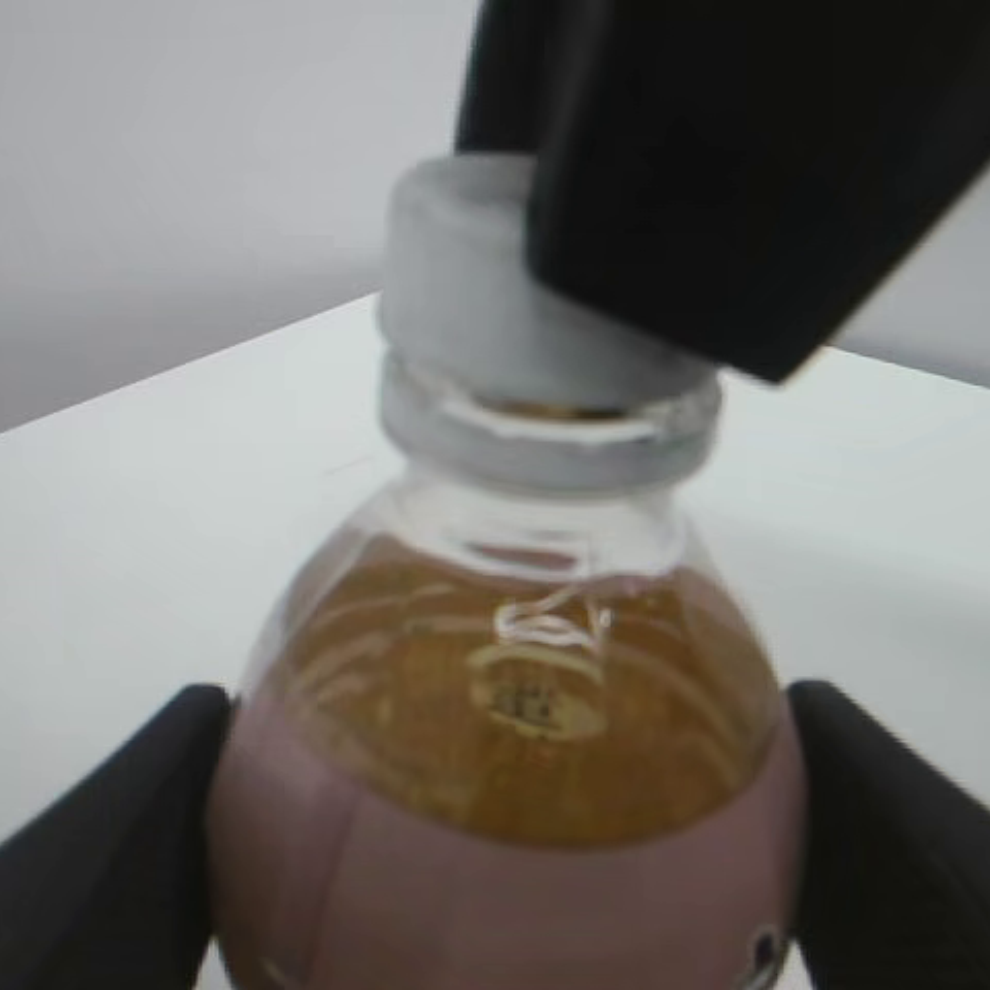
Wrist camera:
The gap from the gripper tips to the bottle near (512, 772) is around 3.6 cm.
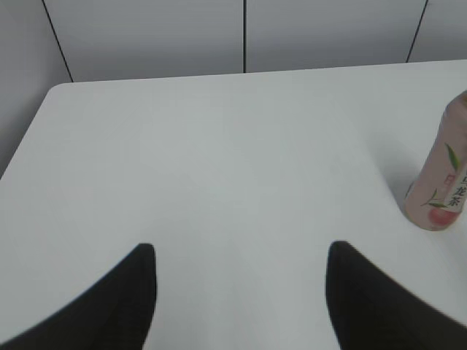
The gap from the gripper tips to the bottle near (435, 197) is around 38.0 cm.
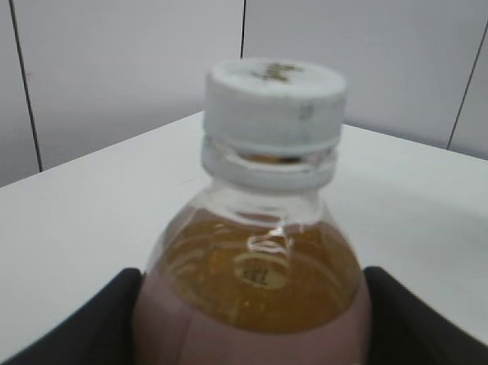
The gap from the gripper tips to the bottle near (254, 303) is around 2.7 cm.
